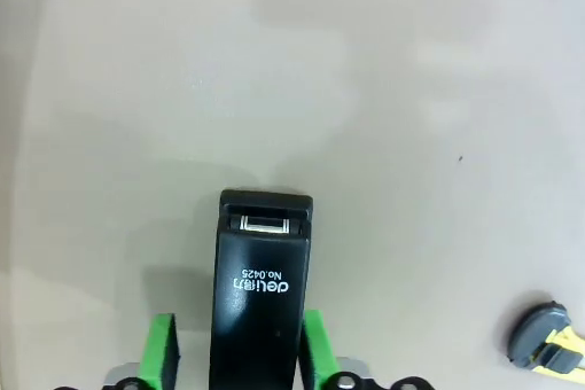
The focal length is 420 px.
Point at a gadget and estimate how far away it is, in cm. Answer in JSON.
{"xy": [262, 324], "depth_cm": 12.0}
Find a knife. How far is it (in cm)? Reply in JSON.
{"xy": [551, 344], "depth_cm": 14.9}
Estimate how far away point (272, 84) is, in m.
0.129
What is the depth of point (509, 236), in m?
0.141
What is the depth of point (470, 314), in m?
0.157
